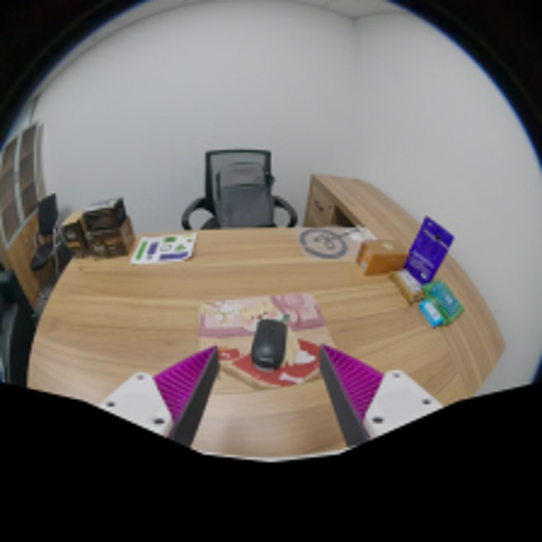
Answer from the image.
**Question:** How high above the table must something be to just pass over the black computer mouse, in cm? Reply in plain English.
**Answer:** Measured up from the table, the highest point of the black computer mouse is at 3.6 centimeters.

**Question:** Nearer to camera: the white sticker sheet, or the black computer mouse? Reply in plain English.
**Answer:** Between the white sticker sheet and the black computer mouse, the lens is nearest to the black computer mouse.

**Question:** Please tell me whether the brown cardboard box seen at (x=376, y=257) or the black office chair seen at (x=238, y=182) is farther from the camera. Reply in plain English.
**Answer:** Of the brown cardboard box seen at (x=376, y=257) and the black office chair seen at (x=238, y=182), the camera is farther from the black office chair.

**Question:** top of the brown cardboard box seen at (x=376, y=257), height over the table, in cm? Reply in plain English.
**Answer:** Measured up from the table, the highest point of the brown cardboard box seen at (x=376, y=257) is at 7.6 centimeters.

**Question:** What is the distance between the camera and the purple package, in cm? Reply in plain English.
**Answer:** Looking through the camera, the purple package is about 49.8 centimeters away.

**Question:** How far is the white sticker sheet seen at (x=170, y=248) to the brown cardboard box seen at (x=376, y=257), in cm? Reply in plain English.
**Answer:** In the real scene, the white sticker sheet seen at (x=170, y=248) and the brown cardboard box seen at (x=376, y=257) are separated by 59.2 centimeters, point to point.

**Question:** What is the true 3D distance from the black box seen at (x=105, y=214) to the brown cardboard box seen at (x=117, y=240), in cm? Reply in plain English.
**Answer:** In the real scene, the black box seen at (x=105, y=214) and the brown cardboard box seen at (x=117, y=240) are separated by 9.3 centimeters, point to point.

